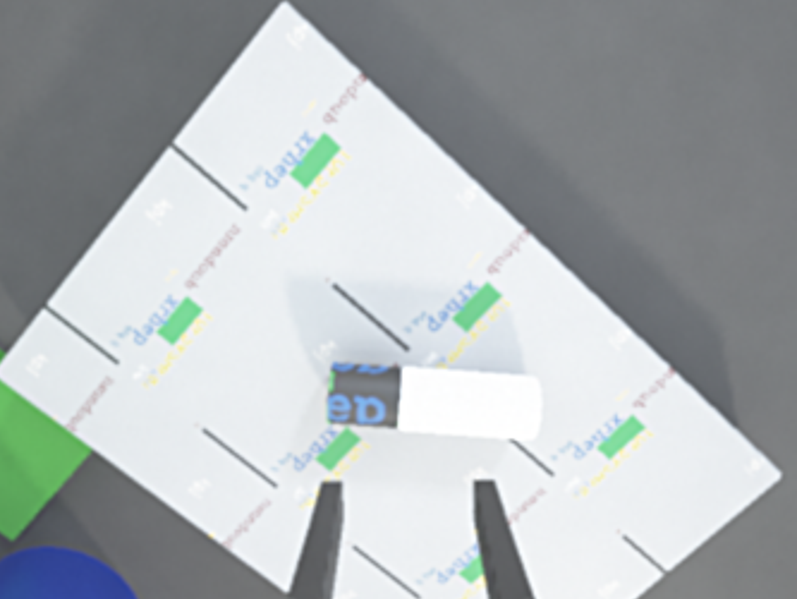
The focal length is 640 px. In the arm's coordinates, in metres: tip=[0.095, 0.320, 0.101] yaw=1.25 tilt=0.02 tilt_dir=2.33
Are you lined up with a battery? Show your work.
Battery: pixel (434, 401)
Where the gripper would land: (403, 381)
Error right in the picture ≈ 0.009 m
Error up in the picture ≈ -0.005 m
Picture right, in the arm's axes = (cos(yaw), sin(yaw)) = (cos(1.25), sin(1.25)) = (0.315, 0.949)
Picture up, in the arm's axes = (-sin(yaw), cos(yaw)) = (-0.949, 0.315)
Move = error right * picture right + error up * picture up = 0.009 * (0.315, 0.949) + (-0.005) * (-0.949, 0.315) = (0.008, 0.007) m
Target = tip + move = (0.095, 0.320) + (0.008, 0.007) = (0.103, 0.327) m
Length of the move = sqrt(0.008^2 + 0.007^2) = 0.011 m
Lined up (within 0.02 m)? 0.011 < 0.02, so yes
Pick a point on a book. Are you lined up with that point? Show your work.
Book: pixel (381, 276)
Where the gripper would land: (403, 381)
Error right in the picture ≈ -0.007 m
Error up in the picture ≈ 0.031 m
Picture right, in the arm's axes = (cos(yaw), sin(yaw)) = (cos(1.25), sin(1.25)) = (0.315, 0.949)
Picture up, in the arm's axes = (-sin(yaw), cos(yaw)) = (-0.949, 0.315)
Move = error right * picture right + error up * picture up = -0.007 * (0.315, 0.949) + 0.031 * (-0.949, 0.315) = (-0.032, 0.003) m
Target = tip + move = (0.095, 0.320) + (-0.032, 0.003) = (0.063, 0.323) m
Length of the move = sqrt((-0.032)^2 + 0.003^2) = 0.032 m
Lined up (within 0.02 m)? 0.032 >= 0.02, so no
